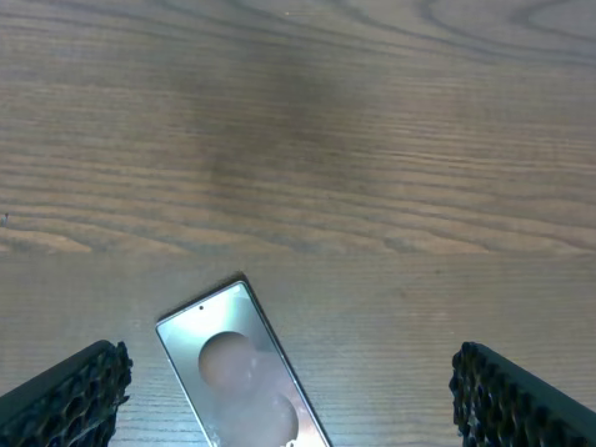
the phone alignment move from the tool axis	left by 0.038 m; down by 0.183 m
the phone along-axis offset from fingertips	0.154 m
